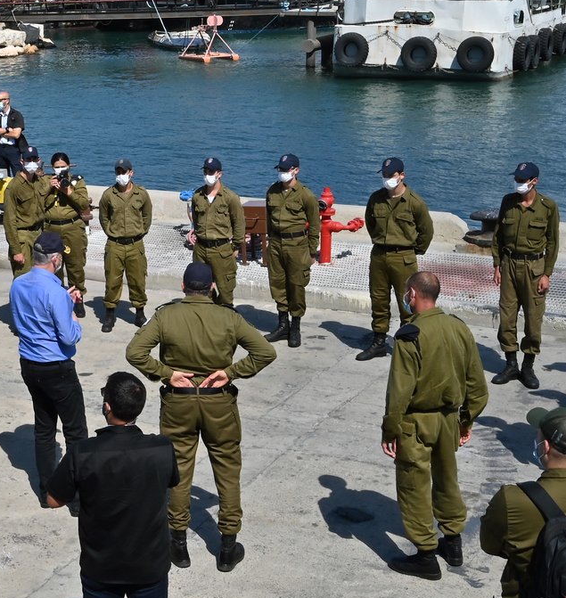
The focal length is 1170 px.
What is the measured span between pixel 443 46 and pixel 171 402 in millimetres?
36104

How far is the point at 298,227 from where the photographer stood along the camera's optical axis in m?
9.84

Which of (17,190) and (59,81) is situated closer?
(17,190)

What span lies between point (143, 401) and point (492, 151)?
28.0m

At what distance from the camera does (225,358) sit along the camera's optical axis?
5922 millimetres

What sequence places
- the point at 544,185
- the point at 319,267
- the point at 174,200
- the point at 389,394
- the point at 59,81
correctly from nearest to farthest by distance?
the point at 389,394, the point at 319,267, the point at 174,200, the point at 544,185, the point at 59,81

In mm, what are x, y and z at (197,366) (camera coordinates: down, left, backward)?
(341, 431, -5926)

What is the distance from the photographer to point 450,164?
29.9 metres

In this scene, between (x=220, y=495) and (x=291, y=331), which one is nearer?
(x=220, y=495)

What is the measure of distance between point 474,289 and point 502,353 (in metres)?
1.38

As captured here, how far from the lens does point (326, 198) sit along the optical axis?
1174 centimetres

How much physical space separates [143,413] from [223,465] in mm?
2694

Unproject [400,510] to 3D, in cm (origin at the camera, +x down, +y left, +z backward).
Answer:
(113, -63, -628)

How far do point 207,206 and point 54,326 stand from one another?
10.4 ft

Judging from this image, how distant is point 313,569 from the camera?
6.24 meters

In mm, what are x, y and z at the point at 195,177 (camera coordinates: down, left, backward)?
(-3073, 2211, -29705)

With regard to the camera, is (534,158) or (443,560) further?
(534,158)

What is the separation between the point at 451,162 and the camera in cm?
3010

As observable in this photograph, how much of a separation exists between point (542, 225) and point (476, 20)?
109 ft

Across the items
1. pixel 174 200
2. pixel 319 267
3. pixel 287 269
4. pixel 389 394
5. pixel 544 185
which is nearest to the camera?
pixel 389 394

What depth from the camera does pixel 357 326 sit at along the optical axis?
34.7 ft

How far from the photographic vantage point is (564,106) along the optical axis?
124 feet

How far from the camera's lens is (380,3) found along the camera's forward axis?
41831 millimetres
